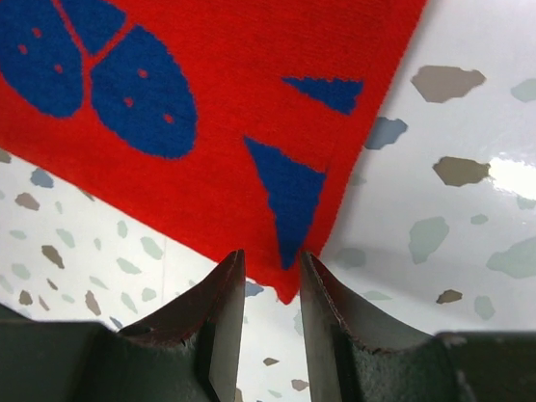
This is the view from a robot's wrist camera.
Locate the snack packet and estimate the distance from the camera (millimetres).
not in frame
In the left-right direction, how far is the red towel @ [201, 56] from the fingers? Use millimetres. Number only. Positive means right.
-27
